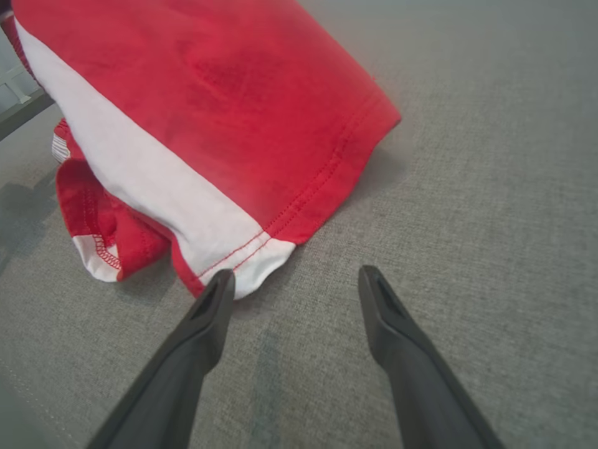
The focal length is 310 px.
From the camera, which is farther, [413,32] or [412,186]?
[413,32]

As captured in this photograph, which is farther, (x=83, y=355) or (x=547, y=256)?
(x=83, y=355)

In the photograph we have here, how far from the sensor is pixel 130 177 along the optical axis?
0.134 meters

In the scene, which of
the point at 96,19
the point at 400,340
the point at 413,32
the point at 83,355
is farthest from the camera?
the point at 413,32

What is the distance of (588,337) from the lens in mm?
90

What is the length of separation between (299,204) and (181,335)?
8.3 centimetres

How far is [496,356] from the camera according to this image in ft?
0.308

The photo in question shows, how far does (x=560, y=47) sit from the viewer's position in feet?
0.634

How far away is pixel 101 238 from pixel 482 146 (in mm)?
192

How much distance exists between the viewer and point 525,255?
4.31 inches

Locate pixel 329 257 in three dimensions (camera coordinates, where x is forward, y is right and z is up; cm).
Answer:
(13.2, 1.3, -1.4)

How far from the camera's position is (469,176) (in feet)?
0.448

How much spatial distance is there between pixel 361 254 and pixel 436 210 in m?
0.036

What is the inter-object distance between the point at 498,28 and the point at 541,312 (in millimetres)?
230

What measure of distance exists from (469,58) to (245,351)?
224 mm

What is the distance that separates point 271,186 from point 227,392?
8.8 centimetres

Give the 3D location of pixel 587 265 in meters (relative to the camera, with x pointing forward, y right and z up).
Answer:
(0.102, 0.097, -0.014)

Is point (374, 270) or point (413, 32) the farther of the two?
point (413, 32)

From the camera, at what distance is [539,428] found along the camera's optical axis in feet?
0.265

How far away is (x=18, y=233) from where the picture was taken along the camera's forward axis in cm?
23.0

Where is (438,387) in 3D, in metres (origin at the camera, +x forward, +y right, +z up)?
(0.063, 0.030, -0.035)

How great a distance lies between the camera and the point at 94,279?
0.171 metres

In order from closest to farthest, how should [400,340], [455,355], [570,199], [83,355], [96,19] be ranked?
[400,340]
[455,355]
[570,199]
[83,355]
[96,19]
